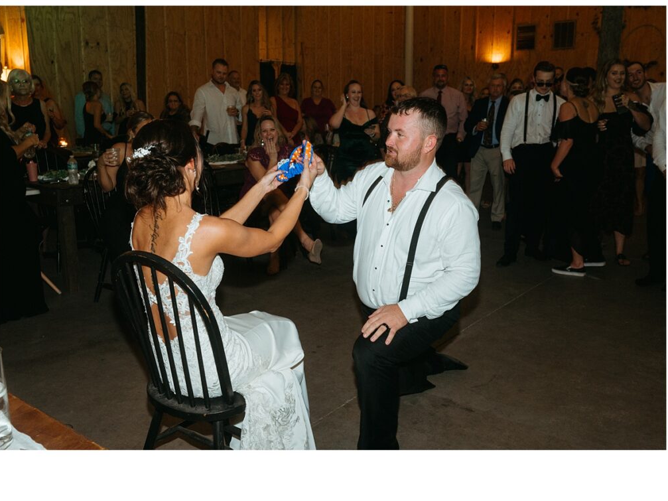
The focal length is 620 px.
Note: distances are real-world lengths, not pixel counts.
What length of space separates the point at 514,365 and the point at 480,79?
10461 millimetres

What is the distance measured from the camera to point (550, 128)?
16.0 feet

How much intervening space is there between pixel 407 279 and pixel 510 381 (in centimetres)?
109

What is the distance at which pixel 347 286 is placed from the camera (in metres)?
4.48

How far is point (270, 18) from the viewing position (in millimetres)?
10630

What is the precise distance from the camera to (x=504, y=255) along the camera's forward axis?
4.93 m

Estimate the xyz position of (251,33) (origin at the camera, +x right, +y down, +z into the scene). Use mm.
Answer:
(-1365, -3600, 10246)

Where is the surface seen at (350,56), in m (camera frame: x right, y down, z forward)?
(0.32, -3.71, 11.83)

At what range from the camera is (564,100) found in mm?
5173

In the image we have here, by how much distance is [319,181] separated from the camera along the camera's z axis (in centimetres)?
245

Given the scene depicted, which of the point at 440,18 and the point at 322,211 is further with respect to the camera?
the point at 440,18

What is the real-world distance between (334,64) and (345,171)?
6280 mm

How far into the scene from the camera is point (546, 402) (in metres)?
2.80

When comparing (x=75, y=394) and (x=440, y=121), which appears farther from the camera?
(x=75, y=394)

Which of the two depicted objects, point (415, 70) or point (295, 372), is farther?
point (415, 70)

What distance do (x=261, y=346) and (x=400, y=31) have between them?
11.8 m

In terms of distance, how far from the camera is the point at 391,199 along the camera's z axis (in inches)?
94.3

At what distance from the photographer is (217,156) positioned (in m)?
5.92

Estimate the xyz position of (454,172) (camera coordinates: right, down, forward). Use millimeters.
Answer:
(1336, -866, 6840)

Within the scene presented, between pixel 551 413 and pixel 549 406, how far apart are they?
64 millimetres

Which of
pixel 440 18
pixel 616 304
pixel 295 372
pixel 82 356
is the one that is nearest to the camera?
pixel 295 372

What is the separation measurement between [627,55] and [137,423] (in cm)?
1106

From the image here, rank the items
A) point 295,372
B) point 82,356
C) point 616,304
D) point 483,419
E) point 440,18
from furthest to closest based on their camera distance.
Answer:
point 440,18 → point 616,304 → point 82,356 → point 483,419 → point 295,372
